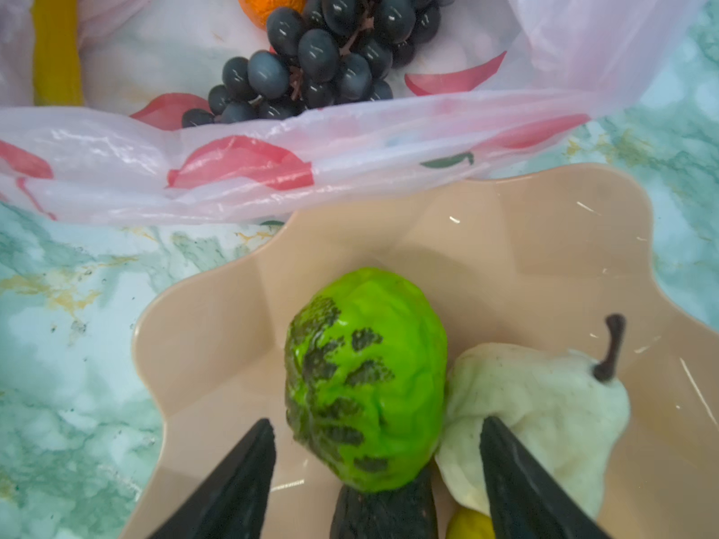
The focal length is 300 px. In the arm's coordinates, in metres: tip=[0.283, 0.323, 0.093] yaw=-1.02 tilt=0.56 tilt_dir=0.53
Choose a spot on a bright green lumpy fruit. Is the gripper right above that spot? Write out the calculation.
Bright green lumpy fruit: pixel (368, 374)
Spot straight below the gripper: (370, 435)
Error right in the image ~ -0.002 m
Error up in the image ~ 0.019 m
Image right, in the arm's axes = (cos(yaw), sin(yaw)) = (cos(-1.02), sin(-1.02)) = (0.523, -0.852)
Image up, in the arm's axes = (-sin(yaw), cos(yaw)) = (0.852, 0.523)
Move = error right * image right + error up * image up = -0.002 * (0.523, -0.852) + 0.019 * (0.852, 0.523) = (0.015, 0.012) m
Goal = tip + move = (0.283, 0.323) + (0.015, 0.012) = (0.298, 0.335) m
Distance to move = sqrt(0.015**2 + 0.012**2) = 0.019 m
Lined up (within 0.02 m)? 0.019 < 0.02, so yes
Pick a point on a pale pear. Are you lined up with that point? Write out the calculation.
Pale pear: pixel (541, 405)
Spot straight below the gripper: (370, 435)
Error right in the image ~ 0.055 m
Error up in the image ~ 0.008 m
Image right, in the arm's axes = (cos(yaw), sin(yaw)) = (cos(-1.02), sin(-1.02)) = (0.523, -0.852)
Image up, in the arm's axes = (-sin(yaw), cos(yaw)) = (0.852, 0.523)
Move = error right * image right + error up * image up = 0.055 * (0.523, -0.852) + 0.008 * (0.852, 0.523) = (0.036, -0.043) m
Goal = tip + move = (0.283, 0.323) + (0.036, -0.043) = (0.319, 0.280) m
Distance to move = sqrt(0.036**2 + (-0.043)**2) = 0.056 m
Lined up (within 0.02 m)? 0.056 >= 0.02, so no
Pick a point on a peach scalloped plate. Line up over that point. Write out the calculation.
Peach scalloped plate: pixel (527, 243)
Spot straight below the gripper: (370, 435)
Error right in the image ~ 0.071 m
Error up in the image ~ 0.064 m
Image right, in the arm's axes = (cos(yaw), sin(yaw)) = (cos(-1.02), sin(-1.02)) = (0.523, -0.852)
Image up, in the arm's axes = (-sin(yaw), cos(yaw)) = (0.852, 0.523)
Move = error right * image right + error up * image up = 0.071 * (0.523, -0.852) + 0.064 * (0.852, 0.523) = (0.092, -0.027) m
Goal = tip + move = (0.283, 0.323) + (0.092, -0.027) = (0.375, 0.296) m
Distance to move = sqrt(0.092**2 + (-0.027)**2) = 0.096 m
Lined up before the move (within 0.02 m)? 0.096 >= 0.02, so no
